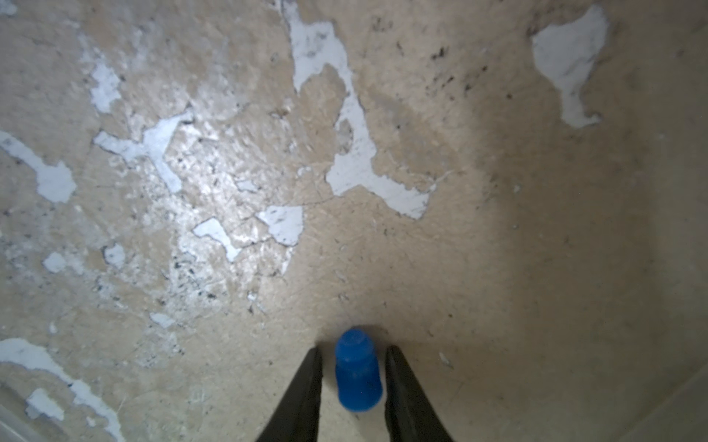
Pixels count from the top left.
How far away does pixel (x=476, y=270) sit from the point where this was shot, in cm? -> It's about 8.8 cm away.
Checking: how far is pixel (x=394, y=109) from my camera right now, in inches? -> 2.9 in from the camera.
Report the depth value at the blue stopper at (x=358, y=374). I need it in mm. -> Somewhere near 82 mm.
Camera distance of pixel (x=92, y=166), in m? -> Around 0.078 m.
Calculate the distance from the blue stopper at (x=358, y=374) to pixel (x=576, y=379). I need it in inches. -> I get 3.6 in.
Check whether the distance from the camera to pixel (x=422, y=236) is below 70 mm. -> nope
